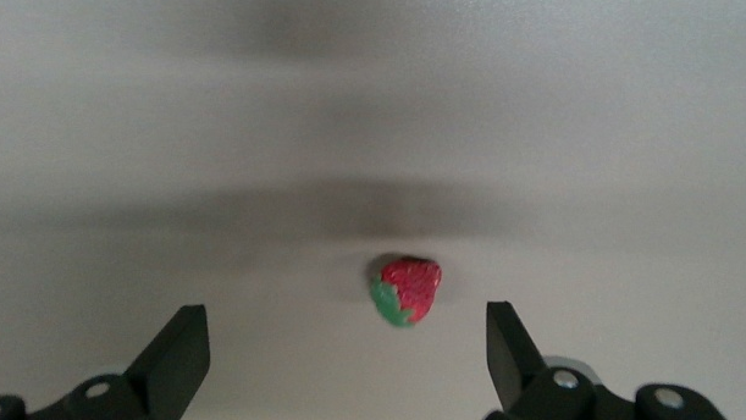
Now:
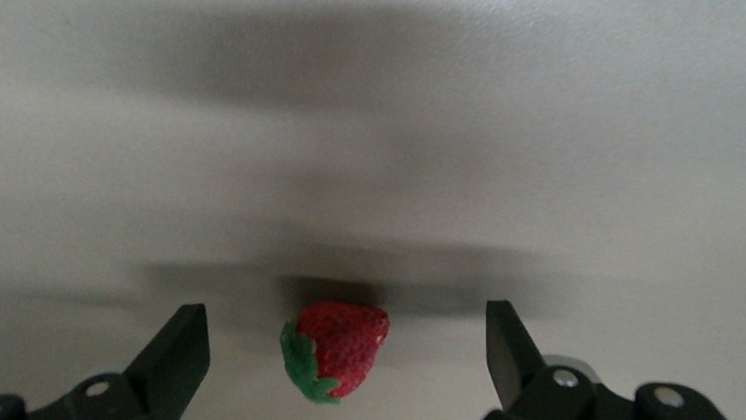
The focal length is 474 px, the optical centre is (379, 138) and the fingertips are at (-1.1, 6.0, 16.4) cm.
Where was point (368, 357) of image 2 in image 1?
[430, 296]
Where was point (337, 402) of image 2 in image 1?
[413, 325]
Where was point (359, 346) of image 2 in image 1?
[424, 288]
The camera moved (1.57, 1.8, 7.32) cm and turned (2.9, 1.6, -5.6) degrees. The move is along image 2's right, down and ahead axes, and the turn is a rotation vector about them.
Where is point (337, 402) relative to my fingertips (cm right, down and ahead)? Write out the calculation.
In image 1: (413, 325)
Lens distortion: small
With the camera's turn undone = (413, 325) rotated by (-2.9, -1.6, 5.6) degrees = (380, 355)
Disparity in y = 355 - 402 = -47 px
Pixels from centre = 355 - 138 = 217 px
Depth = (focal length × move down - pixels from centre × move ahead) / disparity = (474 × 1.8 - 217 × 7.32) / (-47) = (853.2 - 1588.44) / (-47) = -735.24 / (-47) = 15.6 cm
Right of the camera = (x - centre x) × depth / focal length = (337 - 379) × 15.6 / 474 = -1.4 cm
Down from the camera = (y - centre y) × depth / focal length = (402 - 138) × 15.6 / 474 = 8.7 cm
From the fingertips = (right, down, depth) - fingertips = (-1.4, 8.7, 15.6) - (-1.1, 6.0, 16.4) = (-0.3, 2.7, -0.8) cm
If I closed now, would that point be between the fingertips? no
